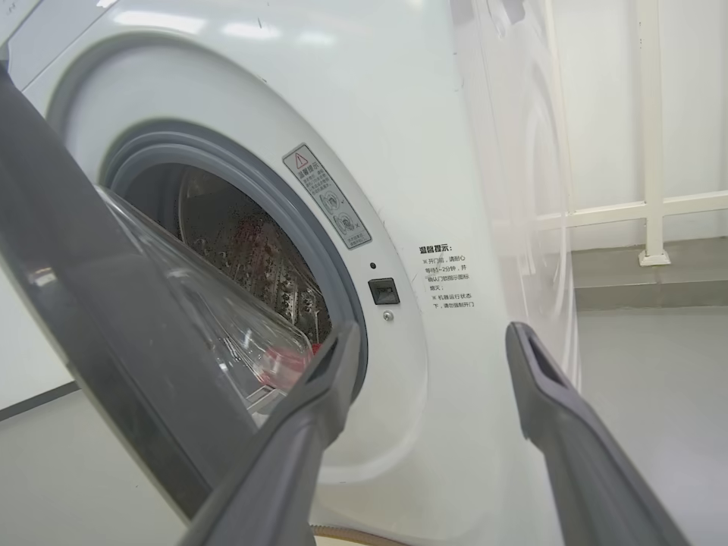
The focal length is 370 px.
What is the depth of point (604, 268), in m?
1.079
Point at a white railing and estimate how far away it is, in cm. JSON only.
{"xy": [649, 211], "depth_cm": 98.7}
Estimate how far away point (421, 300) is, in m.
0.254
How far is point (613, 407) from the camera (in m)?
0.724
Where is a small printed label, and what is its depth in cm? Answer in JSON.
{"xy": [302, 161], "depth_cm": 25.9}
